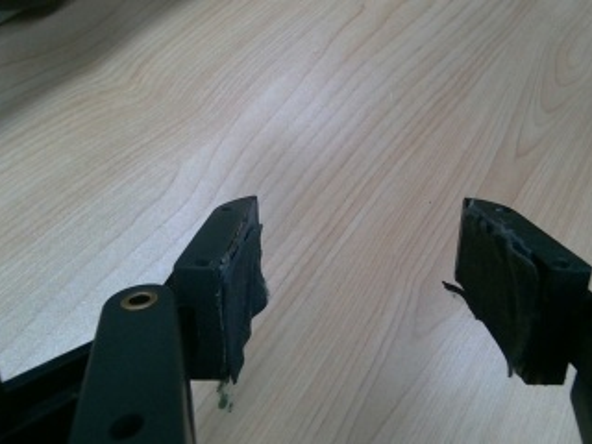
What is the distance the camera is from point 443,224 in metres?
0.201

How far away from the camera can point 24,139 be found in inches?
6.85

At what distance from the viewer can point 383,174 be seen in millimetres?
204

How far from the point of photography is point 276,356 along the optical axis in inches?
6.45

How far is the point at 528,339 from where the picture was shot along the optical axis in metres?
0.072

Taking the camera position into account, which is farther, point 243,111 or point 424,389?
point 243,111

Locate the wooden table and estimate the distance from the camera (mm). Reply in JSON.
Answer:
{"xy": [345, 111], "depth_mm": 212}

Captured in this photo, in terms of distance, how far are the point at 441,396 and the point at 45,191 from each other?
0.187 meters

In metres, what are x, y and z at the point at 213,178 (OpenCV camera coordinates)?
(-0.037, -0.020, 0.185)

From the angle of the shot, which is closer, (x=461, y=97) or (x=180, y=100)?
(x=180, y=100)

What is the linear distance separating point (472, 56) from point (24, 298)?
0.878ft

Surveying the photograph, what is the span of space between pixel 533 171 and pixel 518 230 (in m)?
0.175

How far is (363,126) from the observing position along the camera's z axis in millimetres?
211

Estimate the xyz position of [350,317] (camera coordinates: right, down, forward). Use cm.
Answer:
(2.4, 4.2, 17.5)

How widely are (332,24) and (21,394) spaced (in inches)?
8.99

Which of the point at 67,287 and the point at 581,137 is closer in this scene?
the point at 67,287

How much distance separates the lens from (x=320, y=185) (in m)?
0.194

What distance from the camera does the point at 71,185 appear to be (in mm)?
171
